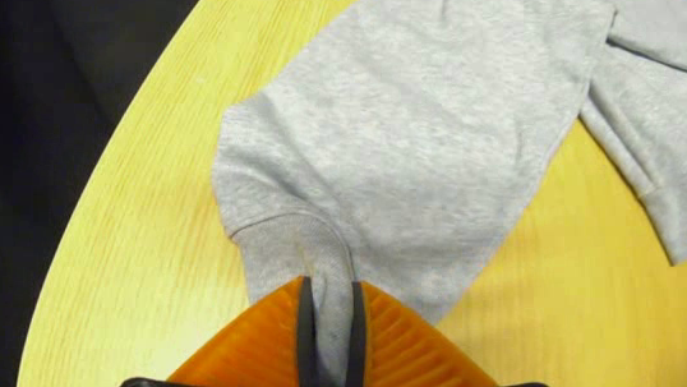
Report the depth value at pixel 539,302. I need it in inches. 6.6 in
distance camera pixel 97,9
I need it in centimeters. 45.3 cm
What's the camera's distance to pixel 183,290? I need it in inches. 6.5 in
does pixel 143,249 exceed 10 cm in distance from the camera yes
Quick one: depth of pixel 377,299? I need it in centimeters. 13.7 cm
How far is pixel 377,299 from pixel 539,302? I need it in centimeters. 8.6 cm
